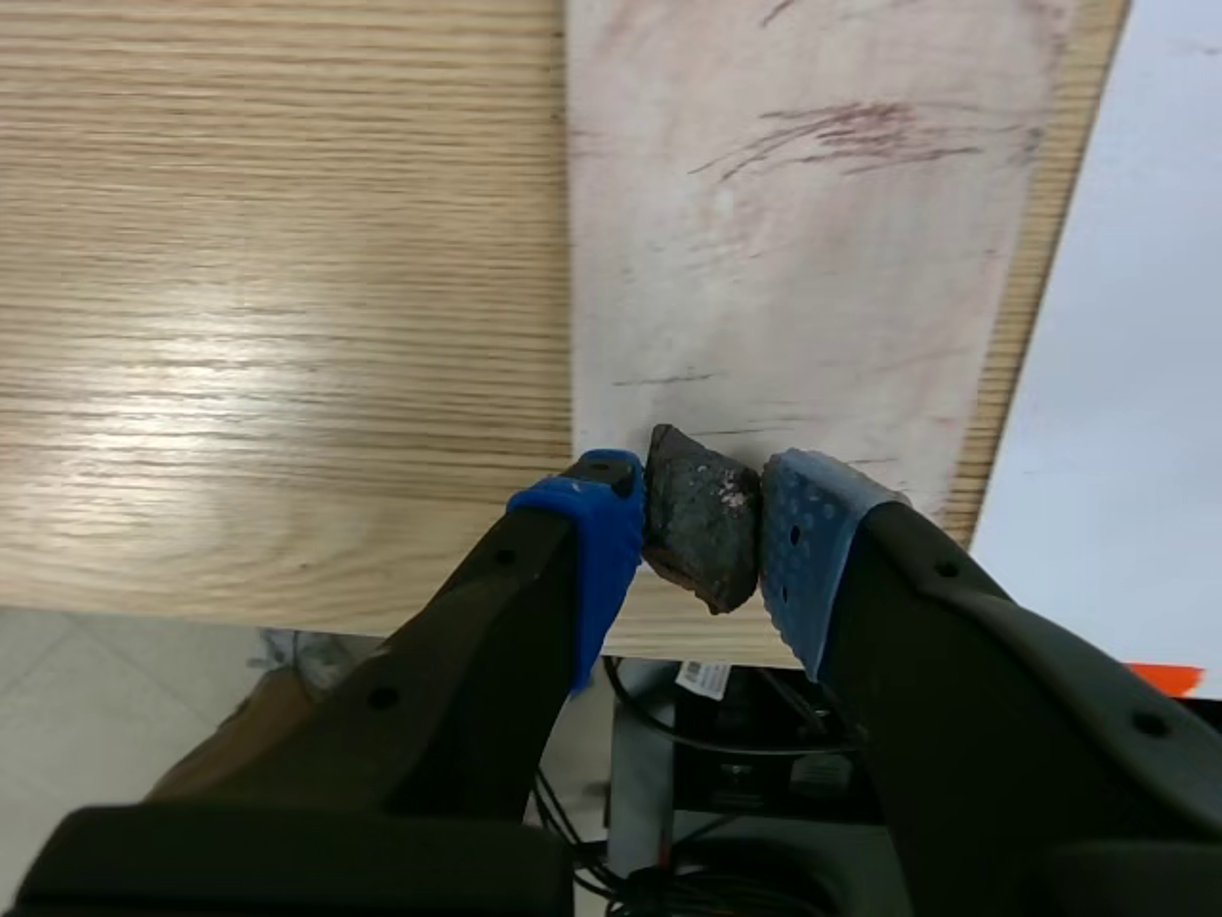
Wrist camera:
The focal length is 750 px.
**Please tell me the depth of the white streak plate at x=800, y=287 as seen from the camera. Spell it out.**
One hundred eight millimetres

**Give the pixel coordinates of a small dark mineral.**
x=694, y=507

